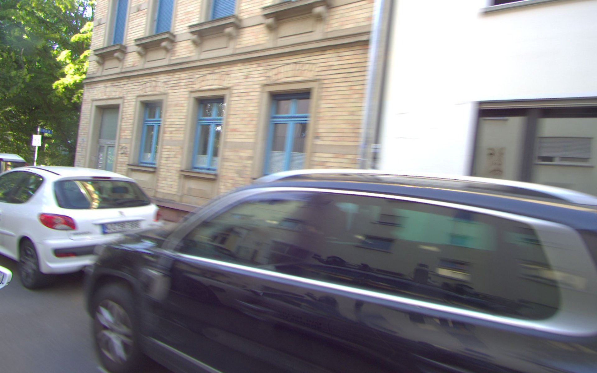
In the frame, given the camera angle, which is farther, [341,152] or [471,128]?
[341,152]

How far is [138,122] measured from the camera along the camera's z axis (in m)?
8.96

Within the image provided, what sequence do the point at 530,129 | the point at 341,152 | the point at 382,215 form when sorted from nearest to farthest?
the point at 382,215, the point at 530,129, the point at 341,152

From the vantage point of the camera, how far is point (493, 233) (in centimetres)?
126

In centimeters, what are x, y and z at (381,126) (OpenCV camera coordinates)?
(140, -111, 521)

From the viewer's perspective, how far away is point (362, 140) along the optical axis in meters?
5.23

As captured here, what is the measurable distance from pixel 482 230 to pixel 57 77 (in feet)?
56.9

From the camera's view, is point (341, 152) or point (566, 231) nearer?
point (566, 231)

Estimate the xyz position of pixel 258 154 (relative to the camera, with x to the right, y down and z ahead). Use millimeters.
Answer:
(-883, -841, 6563)

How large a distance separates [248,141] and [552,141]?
23.3 ft

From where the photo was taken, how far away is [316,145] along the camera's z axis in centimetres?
583

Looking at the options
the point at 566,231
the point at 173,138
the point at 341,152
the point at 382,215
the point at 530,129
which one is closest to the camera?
the point at 566,231

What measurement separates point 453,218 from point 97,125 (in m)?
12.0

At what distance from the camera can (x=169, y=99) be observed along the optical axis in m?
8.23

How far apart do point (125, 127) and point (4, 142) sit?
15.9 metres

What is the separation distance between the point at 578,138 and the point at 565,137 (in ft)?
0.84

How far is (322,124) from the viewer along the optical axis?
5773 mm

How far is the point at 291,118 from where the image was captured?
646cm

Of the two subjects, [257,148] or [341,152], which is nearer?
[341,152]

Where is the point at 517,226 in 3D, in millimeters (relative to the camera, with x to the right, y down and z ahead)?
(853, 119, 1205)

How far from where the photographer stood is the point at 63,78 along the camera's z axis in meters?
13.8

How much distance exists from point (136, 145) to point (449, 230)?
9481 millimetres

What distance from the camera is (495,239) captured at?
1258 millimetres
